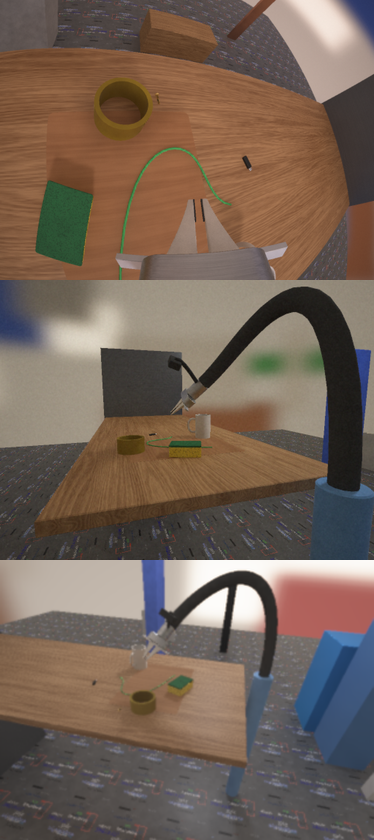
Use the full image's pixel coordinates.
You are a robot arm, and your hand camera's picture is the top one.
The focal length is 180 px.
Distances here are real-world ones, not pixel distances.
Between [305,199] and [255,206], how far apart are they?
10.50 inches

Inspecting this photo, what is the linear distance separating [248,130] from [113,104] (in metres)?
0.320

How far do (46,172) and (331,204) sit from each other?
957 mm

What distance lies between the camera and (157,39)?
1392 mm

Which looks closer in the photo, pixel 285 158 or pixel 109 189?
pixel 109 189

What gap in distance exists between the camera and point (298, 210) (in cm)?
44.2

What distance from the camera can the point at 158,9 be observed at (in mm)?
1894

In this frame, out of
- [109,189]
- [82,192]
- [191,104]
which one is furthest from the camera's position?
[191,104]

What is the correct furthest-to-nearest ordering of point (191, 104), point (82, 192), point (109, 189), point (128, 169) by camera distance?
point (191, 104) > point (128, 169) > point (109, 189) > point (82, 192)

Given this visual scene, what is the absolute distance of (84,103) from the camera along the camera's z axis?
26.8cm

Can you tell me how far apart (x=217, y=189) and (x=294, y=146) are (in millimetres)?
366

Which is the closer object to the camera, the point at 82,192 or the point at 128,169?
the point at 82,192

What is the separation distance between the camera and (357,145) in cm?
72.6

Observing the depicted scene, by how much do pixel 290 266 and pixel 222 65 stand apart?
6.815ft

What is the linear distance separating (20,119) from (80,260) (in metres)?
0.233

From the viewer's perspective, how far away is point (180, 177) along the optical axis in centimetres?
30.8

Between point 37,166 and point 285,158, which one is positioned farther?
point 285,158

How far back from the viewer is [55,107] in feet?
0.787

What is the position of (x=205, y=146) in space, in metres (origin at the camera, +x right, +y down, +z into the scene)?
(0.037, 0.013, 0.355)

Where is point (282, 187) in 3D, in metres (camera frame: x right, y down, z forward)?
(0.261, 0.129, 0.434)

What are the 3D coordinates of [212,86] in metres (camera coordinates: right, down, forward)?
(0.063, -0.133, 0.427)

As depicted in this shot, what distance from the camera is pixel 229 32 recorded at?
2314mm

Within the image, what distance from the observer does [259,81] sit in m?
0.556
